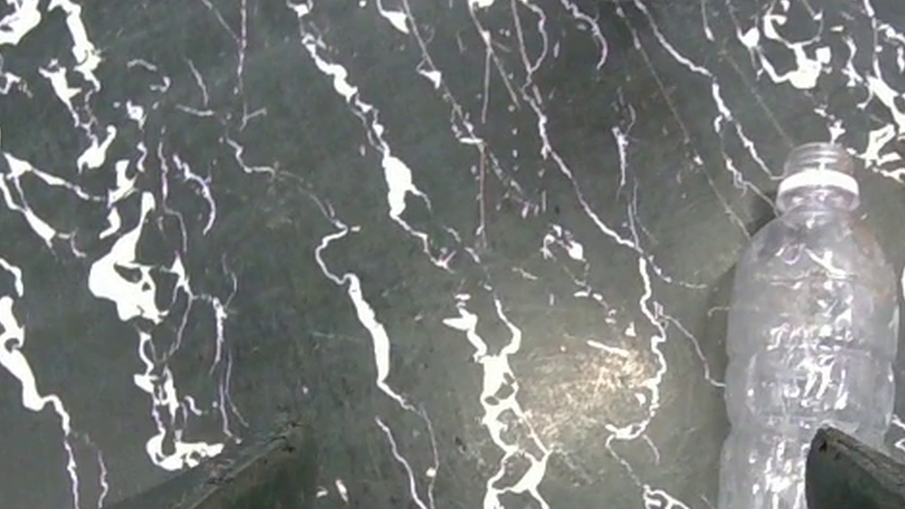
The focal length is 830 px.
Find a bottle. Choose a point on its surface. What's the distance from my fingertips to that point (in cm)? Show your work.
Where the fingertips would meet: pixel (557, 447), depth ≈ 14.9 cm
Bottle: pixel (815, 283), depth ≈ 30.0 cm
Ahead = object depth - fingertip depth = 30.0 - 14.9 = 15.1 cm
Right of the fingertips ≈ 9.1 cm
Down from the fingertips ≈ -4.1 cm
Straight-line distance = √(ahead² + right² + down²) = √(15.1² + 9.1² + (-4.1)²) = 18.1 cm
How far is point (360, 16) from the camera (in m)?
0.384
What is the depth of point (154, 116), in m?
0.373
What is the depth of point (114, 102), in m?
0.374
